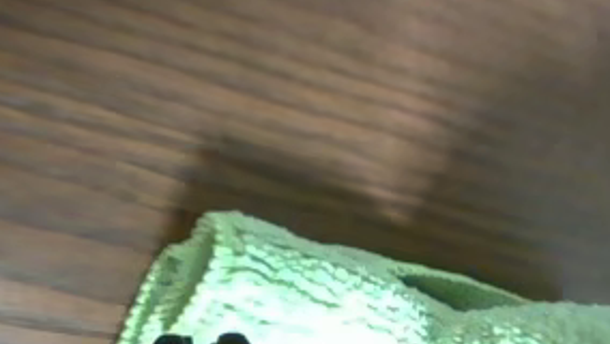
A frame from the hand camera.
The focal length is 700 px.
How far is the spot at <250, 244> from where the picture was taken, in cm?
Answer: 14.8 cm
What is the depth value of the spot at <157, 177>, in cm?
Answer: 15.9 cm
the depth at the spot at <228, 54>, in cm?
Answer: 16.3 cm
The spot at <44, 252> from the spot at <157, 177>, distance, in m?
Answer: 0.031 m
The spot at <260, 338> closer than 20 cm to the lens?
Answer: yes
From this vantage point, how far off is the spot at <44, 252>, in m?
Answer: 0.149 m
